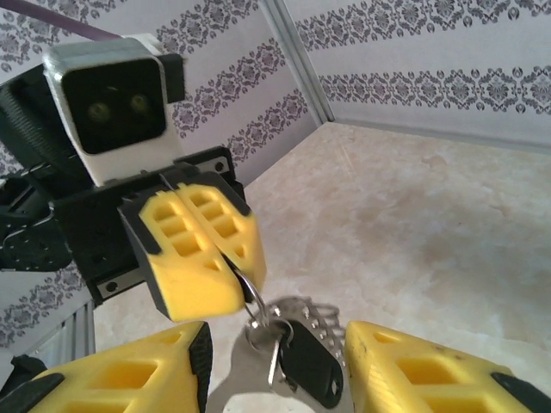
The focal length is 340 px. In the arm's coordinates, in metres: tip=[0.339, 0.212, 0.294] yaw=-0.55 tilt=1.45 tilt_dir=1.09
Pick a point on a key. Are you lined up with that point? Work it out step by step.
Key: at (307, 366)
Going straight down, the gripper lands: below the picture
Error right in the picture ≈ -0.010 m
Error up in the picture ≈ 0.018 m
Picture right, in the arm's axes = (cos(yaw), sin(yaw)) = (cos(-0.55), sin(-0.55)) = (0.853, -0.523)
Picture up, in the arm's axes = (-sin(yaw), cos(yaw)) = (0.523, 0.853)
Move = error right × picture right + error up × picture up = -0.010 × (0.853, -0.523) + 0.018 × (0.523, 0.853) = (0.001, 0.021) m
New position = tip + move = (0.339, 0.212) + (0.001, 0.021) = (0.340, 0.233) m
Distance to move = √(0.001² + 0.021²) = 0.021 m
Lined up (within 0.02 m)? 0.021 ≥ 0.02, so no
